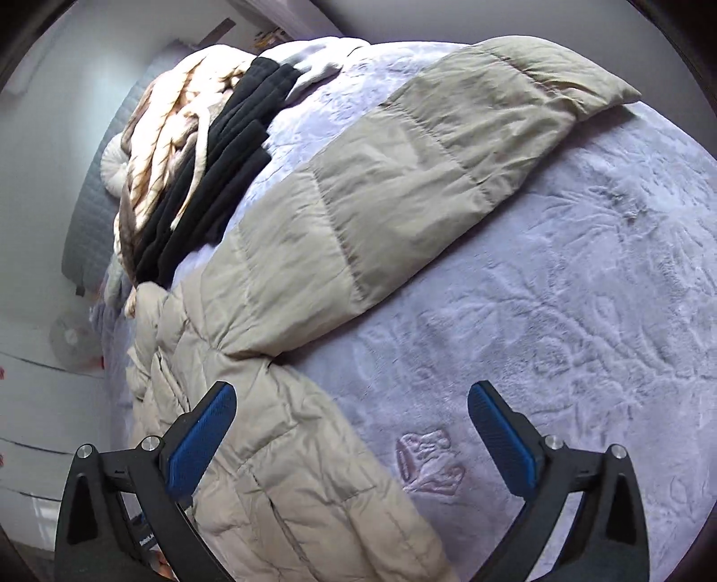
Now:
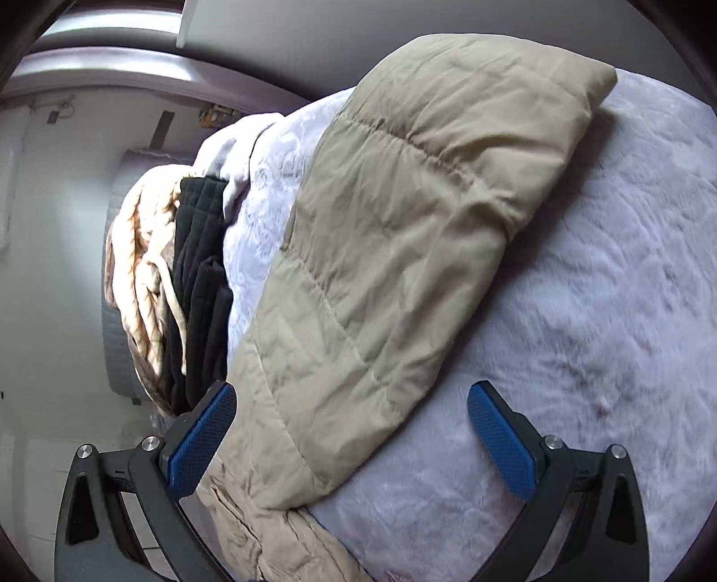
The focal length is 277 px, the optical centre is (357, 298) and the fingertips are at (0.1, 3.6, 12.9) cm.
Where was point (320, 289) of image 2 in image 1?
[422, 128]
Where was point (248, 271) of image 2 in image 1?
[311, 130]
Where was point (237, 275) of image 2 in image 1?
[290, 136]
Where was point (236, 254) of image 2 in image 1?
[295, 122]
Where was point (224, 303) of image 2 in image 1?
[257, 163]
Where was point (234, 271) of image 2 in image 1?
[287, 135]
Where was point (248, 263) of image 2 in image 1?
[313, 125]
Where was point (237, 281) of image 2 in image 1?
[288, 141]
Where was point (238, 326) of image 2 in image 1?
[272, 178]
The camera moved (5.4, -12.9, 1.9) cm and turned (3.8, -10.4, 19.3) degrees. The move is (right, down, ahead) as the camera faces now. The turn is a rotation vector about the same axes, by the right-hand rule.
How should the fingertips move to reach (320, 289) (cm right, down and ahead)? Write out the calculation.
Match in image 1: (422, 128)
Lens distortion: too large to triangulate
Depth by eye ~ 17.4 cm
Right of the camera = (x - centre x) * depth / focal length = (320 - 357) * 17.4 / 277 = -2.3 cm
Down from the camera = (y - centre y) * depth / focal length = (289 - 298) * 17.4 / 277 = -0.6 cm
Offset = (right, down, depth) - fingertips = (-2.3, -0.6, 17.4) - (0.1, 3.6, 12.9) = (-2.4, -4.2, 4.5) cm
If I closed now, would that point be between the fingertips? no
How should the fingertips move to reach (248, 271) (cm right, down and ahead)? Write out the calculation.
Match in image 1: (311, 130)
Lens distortion: too large to triangulate
Depth by eye ~ 29.9 cm
Right of the camera ~ -12.5 cm
Down from the camera ~ -3.2 cm
Offset = (right, down, depth) - fingertips = (-12.5, -3.2, 29.9) - (0.1, 3.6, 12.9) = (-12.6, -6.8, 17.0) cm
If I closed now, would that point be between the fingertips? no
